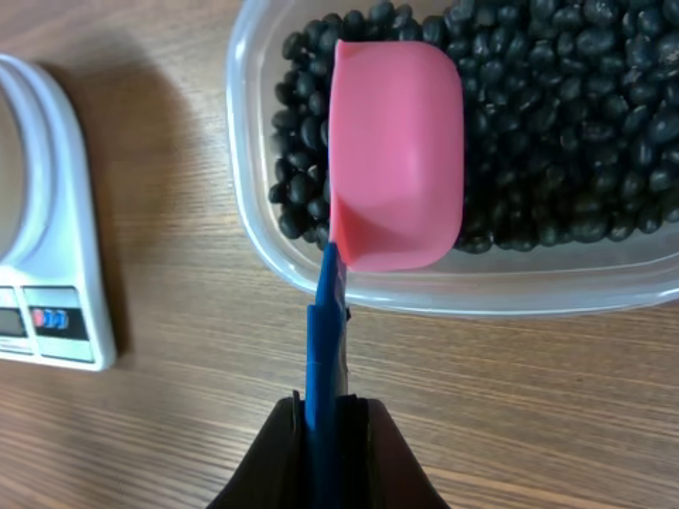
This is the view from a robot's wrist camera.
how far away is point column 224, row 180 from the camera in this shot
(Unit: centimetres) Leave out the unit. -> 26.0
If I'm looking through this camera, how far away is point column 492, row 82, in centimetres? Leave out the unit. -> 16.0
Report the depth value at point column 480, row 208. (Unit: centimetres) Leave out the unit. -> 16.6
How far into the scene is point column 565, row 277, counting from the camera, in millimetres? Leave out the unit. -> 126
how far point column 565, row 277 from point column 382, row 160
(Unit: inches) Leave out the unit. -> 2.3
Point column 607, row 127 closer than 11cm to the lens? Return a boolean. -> False
